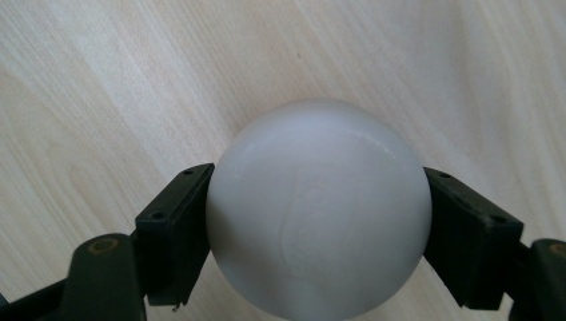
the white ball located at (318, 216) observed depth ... 72 mm.
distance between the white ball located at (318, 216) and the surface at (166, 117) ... 91 mm.
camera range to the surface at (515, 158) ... 134 mm.
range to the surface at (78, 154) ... 134 mm.
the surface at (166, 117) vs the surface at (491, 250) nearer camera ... The surface at (491, 250).
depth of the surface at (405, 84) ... 128 mm.
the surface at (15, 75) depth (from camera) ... 128 mm.
